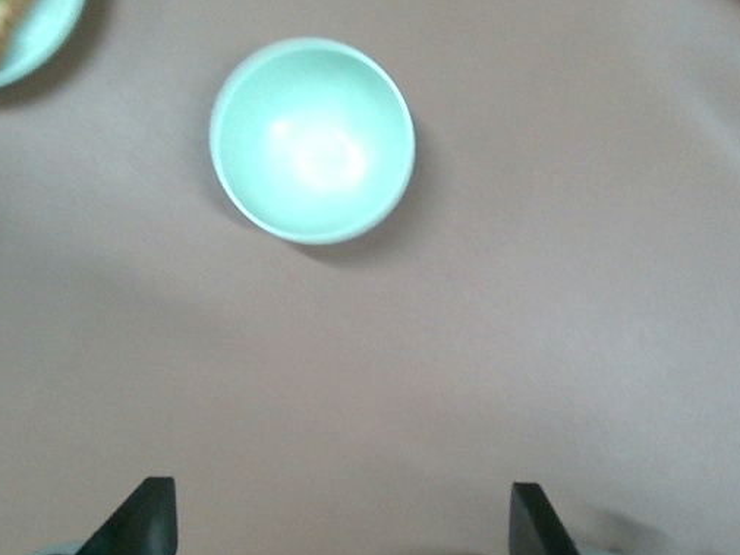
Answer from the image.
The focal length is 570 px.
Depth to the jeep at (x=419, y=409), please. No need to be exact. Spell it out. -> Jeep not visible
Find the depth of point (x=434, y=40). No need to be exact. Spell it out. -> Forty-four centimetres
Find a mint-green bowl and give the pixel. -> (x=312, y=141)
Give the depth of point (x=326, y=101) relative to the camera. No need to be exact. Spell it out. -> Forty-two centimetres
